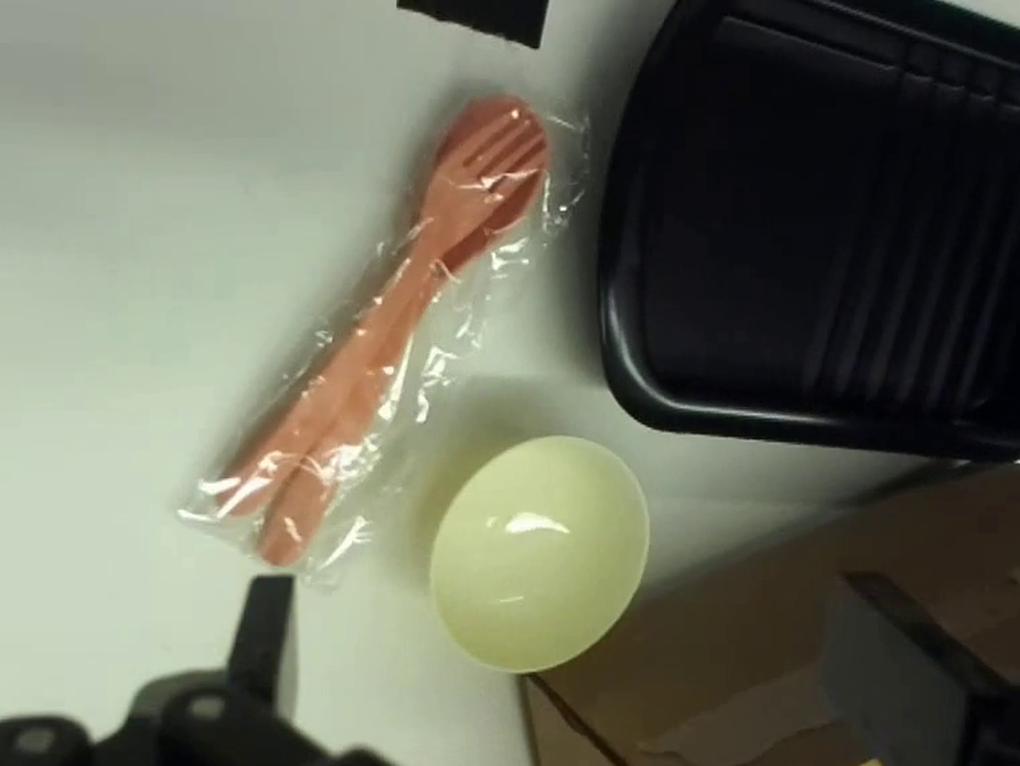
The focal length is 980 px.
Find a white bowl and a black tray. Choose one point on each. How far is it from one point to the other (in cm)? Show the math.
White bowl: pixel (538, 556), depth ≈ 36.9 cm
Black tray: pixel (847, 241), depth ≈ 37.4 cm
Gap in the image plane ≈ 16.8 cm
Depth gap = 37.4 - 36.9 = 0.5 cm
Total distance = √(gap in the image plane² + depth gap²) = √(16.8² + 0.5²) = 16.8 cm
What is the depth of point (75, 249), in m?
0.28
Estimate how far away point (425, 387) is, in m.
0.33
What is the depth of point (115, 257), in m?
0.28
